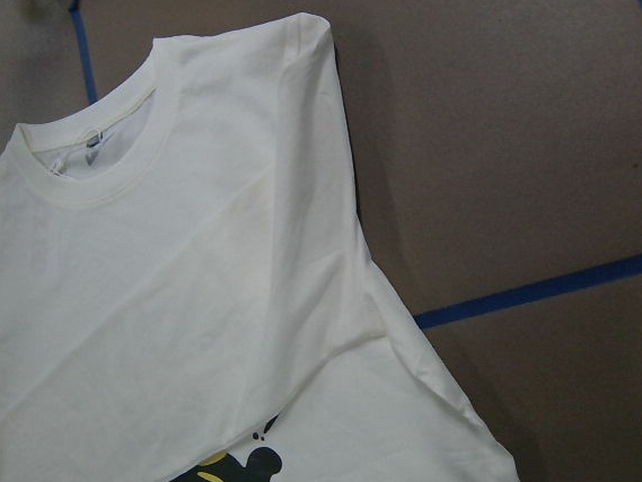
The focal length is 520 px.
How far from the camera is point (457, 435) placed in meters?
0.307

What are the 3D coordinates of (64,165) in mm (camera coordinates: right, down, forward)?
(-226, -67, 467)

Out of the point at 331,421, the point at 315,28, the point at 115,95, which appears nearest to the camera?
the point at 331,421

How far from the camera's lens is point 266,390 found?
1.167 feet

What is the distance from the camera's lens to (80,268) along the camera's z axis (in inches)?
17.73

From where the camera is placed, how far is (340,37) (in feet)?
1.188

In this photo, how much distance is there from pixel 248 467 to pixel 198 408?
0.057m

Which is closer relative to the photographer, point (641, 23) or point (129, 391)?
point (641, 23)

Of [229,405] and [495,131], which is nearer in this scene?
[495,131]

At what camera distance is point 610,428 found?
0.277m

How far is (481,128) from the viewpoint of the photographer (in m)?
0.317

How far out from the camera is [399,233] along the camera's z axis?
13.20 inches

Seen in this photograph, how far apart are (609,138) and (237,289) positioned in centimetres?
25.7

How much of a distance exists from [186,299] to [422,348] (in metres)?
0.186

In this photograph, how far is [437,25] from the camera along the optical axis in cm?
33.3

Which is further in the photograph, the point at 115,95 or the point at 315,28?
the point at 115,95

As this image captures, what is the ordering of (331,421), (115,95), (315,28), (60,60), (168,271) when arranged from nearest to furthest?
(331,421) < (315,28) < (168,271) < (115,95) < (60,60)

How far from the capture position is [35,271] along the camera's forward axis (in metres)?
0.473

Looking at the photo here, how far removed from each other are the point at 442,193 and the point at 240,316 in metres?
0.166

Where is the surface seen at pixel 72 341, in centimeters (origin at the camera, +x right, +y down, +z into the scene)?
(-21.0, 8.5, 44.7)

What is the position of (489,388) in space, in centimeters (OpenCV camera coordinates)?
(9.9, 8.7, 30.5)

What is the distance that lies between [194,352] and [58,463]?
17.3 centimetres

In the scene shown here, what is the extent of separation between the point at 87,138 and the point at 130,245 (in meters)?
0.107
